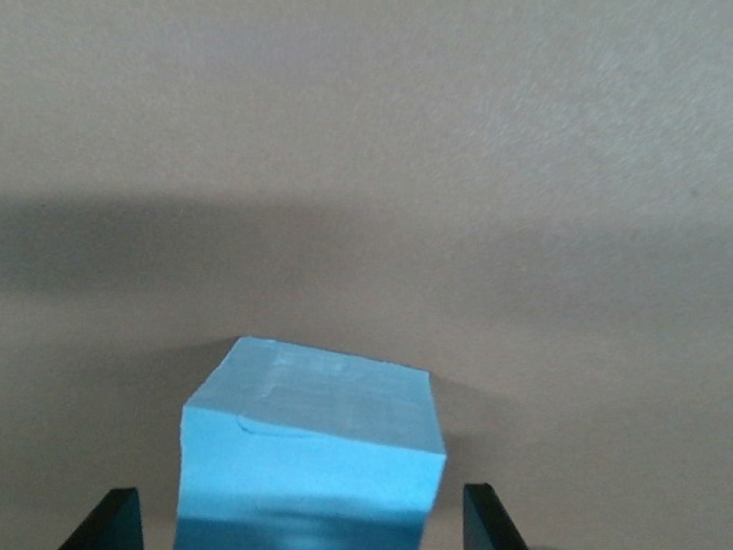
(1) Determine the distance from the spot at pixel <236, 260> to the spot at pixel <14, 547>. In centimetres, please.
Solution: 14 cm.
(2) Tell me how far into the scene the spot at pixel <129, 346> sits, measured from the camera. In centimetres, please.
Solution: 17 cm.
(3) As seen in the photo, which lies farther from the camera: the spot at pixel <369, 540> or the spot at pixel <236, 260>?
Solution: The spot at pixel <236, 260>.
(4) What's the distance from my viewpoint to the spot at pixel <14, 547> in centimetres?
Solution: 19 cm.
(5) Judging from the image, how far is the spot at pixel <550, 245> from the spot at pixel <369, 540> in centimetres?
Solution: 10 cm.
(6) How far is the spot at pixel <455, 109> from where the picture was taken in centimetres?
Solution: 16 cm.
(7) Does the spot at pixel <569, 457> fall at a range of less than 7.2 cm from the camera?
Solution: No.
(8) Kindly provide the distance between the spot at pixel <129, 346> and the spot at pixel <455, 109>. In centimetres, please.
Solution: 12 cm.
